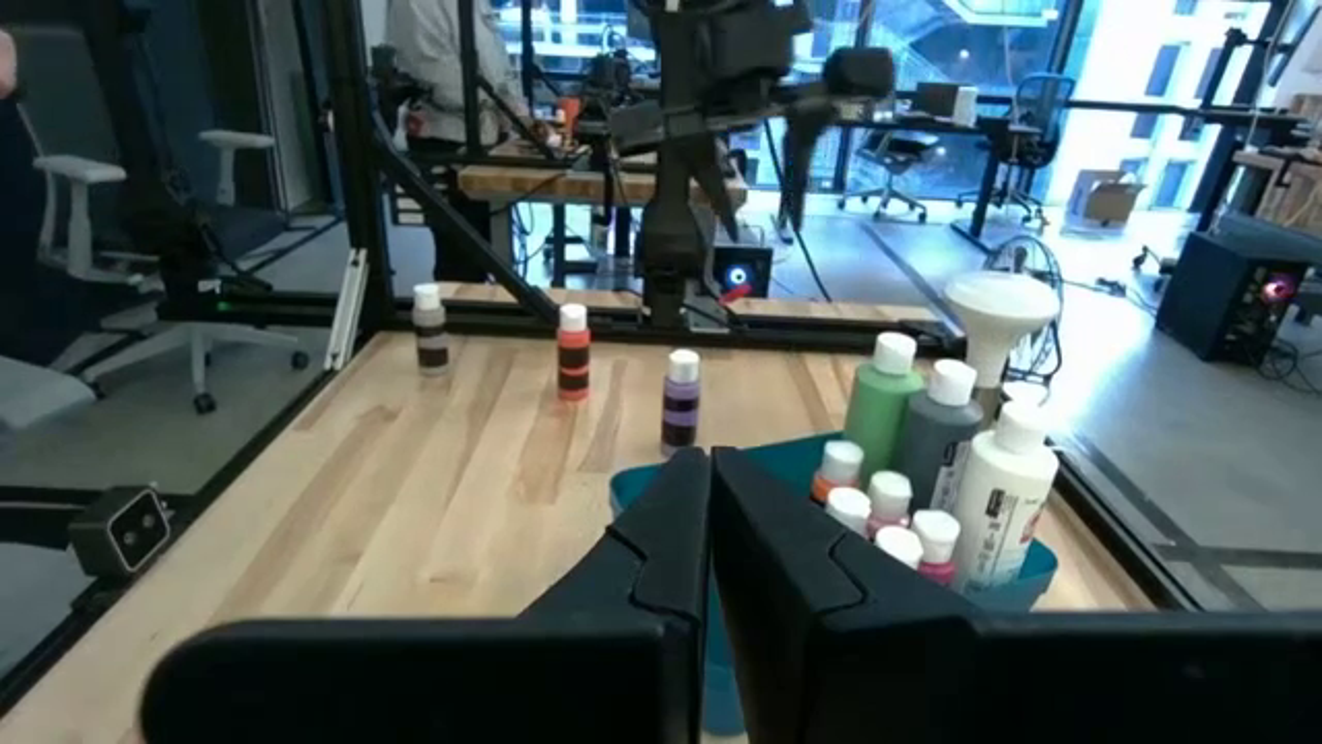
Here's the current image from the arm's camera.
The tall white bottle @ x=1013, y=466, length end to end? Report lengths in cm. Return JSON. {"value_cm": 11.7}
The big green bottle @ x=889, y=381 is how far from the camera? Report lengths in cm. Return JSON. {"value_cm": 48.0}
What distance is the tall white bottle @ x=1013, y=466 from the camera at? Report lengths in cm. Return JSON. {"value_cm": 39.1}
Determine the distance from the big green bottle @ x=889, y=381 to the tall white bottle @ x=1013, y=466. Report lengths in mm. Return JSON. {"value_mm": 110}
